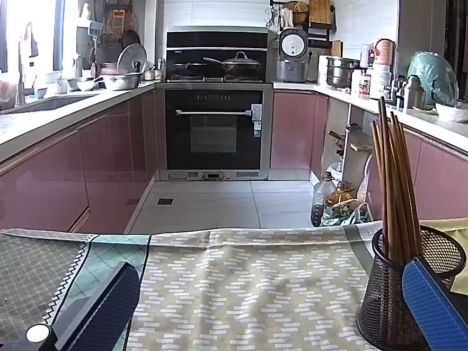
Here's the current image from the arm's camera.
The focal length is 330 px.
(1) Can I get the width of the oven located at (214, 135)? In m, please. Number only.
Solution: 0.827
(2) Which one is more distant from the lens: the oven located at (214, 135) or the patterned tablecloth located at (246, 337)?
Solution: oven
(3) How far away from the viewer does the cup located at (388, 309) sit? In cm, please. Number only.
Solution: 25.5
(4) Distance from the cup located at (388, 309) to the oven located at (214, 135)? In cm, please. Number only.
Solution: 234.6
